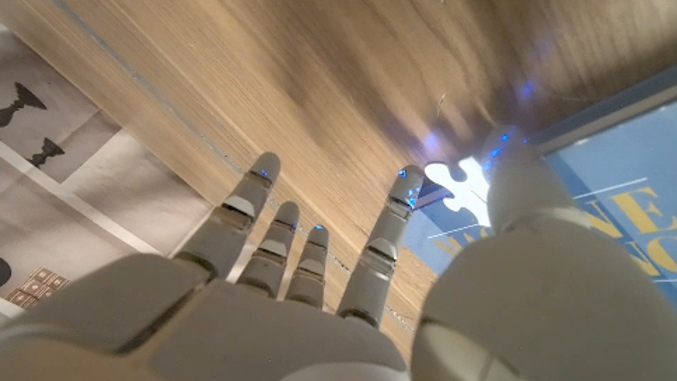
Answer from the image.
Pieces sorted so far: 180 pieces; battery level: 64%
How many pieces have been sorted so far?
So far, 180 pieces have been sorted.

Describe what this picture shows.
A grey robotic hand holds a white jigsaw puzzle piece between its thumb and finger above a wooden surface, with a blue printed item with yellow letters on the right.

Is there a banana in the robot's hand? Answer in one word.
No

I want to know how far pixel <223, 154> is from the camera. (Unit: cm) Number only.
36.3

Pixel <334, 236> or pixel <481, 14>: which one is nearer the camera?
pixel <481, 14>

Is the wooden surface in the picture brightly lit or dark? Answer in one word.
Bright

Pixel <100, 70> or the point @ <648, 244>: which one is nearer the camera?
point @ <648, 244>

